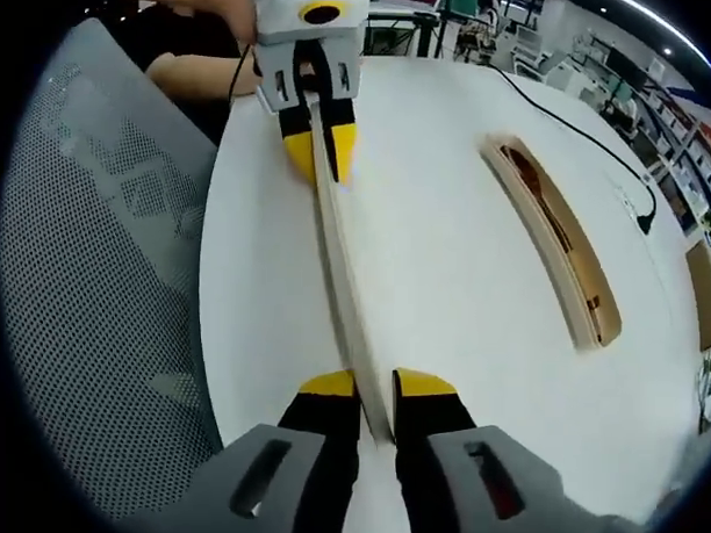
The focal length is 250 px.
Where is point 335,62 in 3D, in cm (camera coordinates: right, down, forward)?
(-2.0, -15.9, 14.2)

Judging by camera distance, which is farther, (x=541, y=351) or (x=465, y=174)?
(x=465, y=174)

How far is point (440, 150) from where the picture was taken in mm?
220

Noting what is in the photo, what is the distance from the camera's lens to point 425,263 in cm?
16.4

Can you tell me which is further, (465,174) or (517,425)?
(465,174)

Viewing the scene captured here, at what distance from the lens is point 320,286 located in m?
0.157

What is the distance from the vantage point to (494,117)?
267 mm

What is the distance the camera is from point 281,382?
0.427 feet

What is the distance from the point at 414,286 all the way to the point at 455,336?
0.043m

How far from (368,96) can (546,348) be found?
0.349 metres

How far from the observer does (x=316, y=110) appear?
0.168 meters

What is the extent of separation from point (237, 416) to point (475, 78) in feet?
2.044

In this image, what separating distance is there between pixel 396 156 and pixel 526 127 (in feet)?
0.851

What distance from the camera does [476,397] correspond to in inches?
4.84

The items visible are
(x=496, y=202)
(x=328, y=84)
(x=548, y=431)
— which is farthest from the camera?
(x=496, y=202)

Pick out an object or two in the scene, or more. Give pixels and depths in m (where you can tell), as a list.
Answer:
- grey mesh chair (103, 222)
- black cable (600, 144)
- case (557, 239): 0.146 m

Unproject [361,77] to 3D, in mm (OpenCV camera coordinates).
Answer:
(4, -308, 312)

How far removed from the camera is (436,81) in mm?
316
